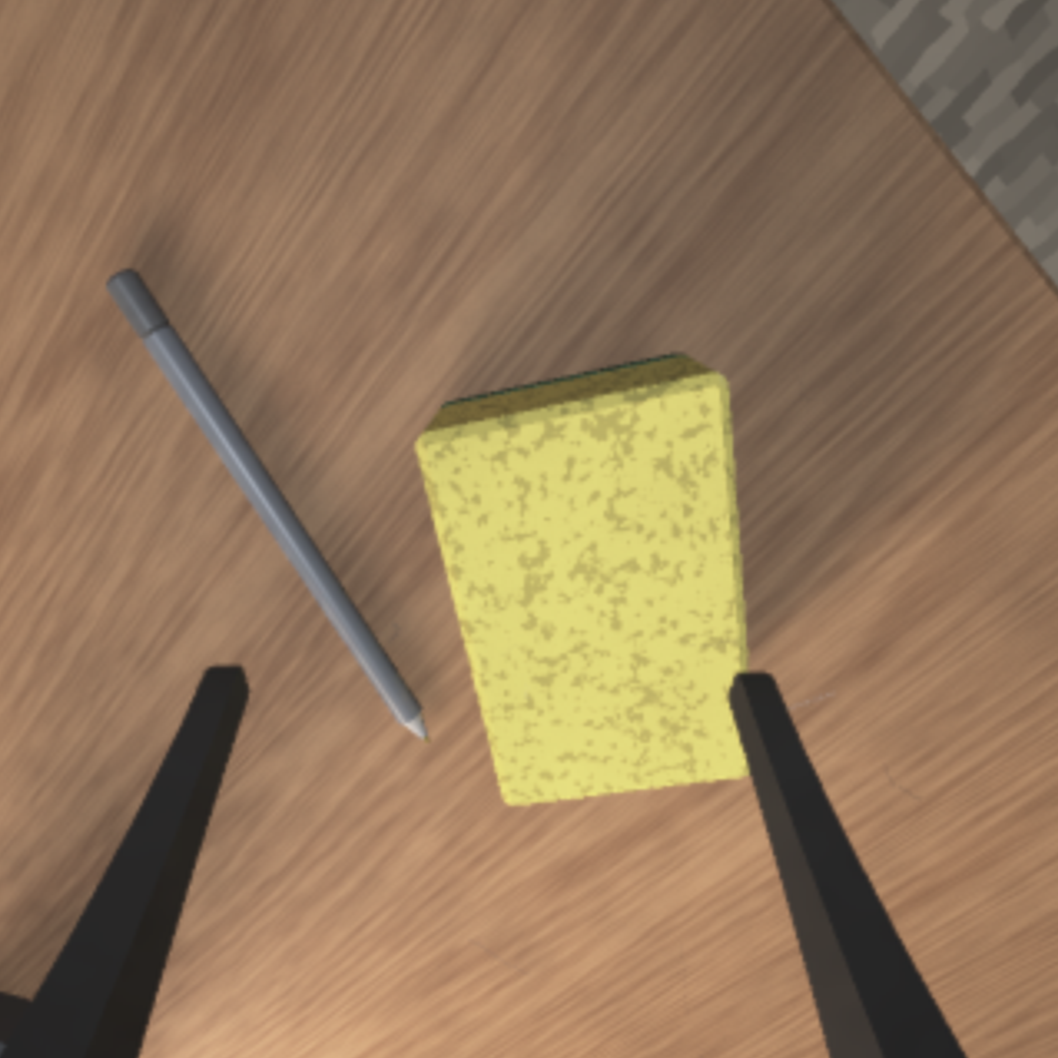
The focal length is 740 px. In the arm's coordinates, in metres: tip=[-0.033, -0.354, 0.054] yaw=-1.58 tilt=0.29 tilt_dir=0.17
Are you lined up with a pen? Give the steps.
Pen: at (263, 492)
Going straight down, the gripper lands at: (493, 636)
Gap right in the picture: about -0.056 m
Gap up in the picture: about 0.020 m
Picture right, in the arm's axes = (cos(yaw), sin(yaw)) = (cos(-1.58), sin(-1.58)) = (-0.009, -1.000)
Picture up, in the arm's axes = (-sin(yaw), cos(yaw)) = (1.000, -0.009)
Move = gap right * picture right + gap up * picture up = -0.056 * (-0.009, -1.000) + 0.020 * (1.000, -0.009) = (0.021, 0.056) m
Target = tip + move = (-0.033, -0.354) + (0.021, 0.056) = (-0.012, -0.298) m
Length of the move = sqrt(0.021^2 + 0.056^2) = 0.060 m
Lined up (within 0.02 m)? 0.060 >= 0.02, so no
